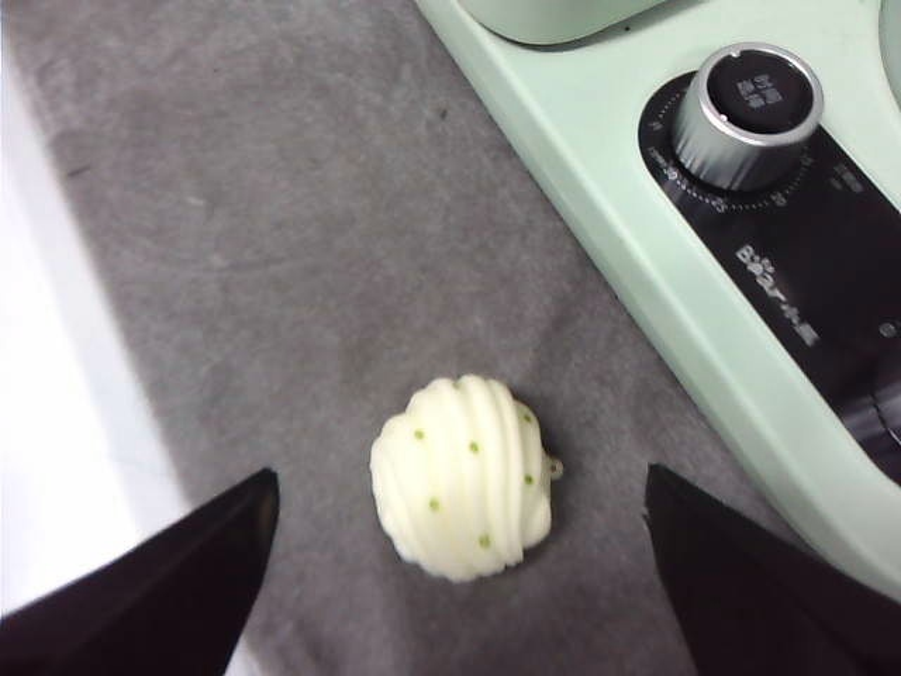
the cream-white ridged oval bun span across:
0.049 m
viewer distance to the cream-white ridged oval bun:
0.163 m
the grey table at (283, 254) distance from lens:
0.229 m
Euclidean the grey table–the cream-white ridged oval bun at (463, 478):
0.114 m
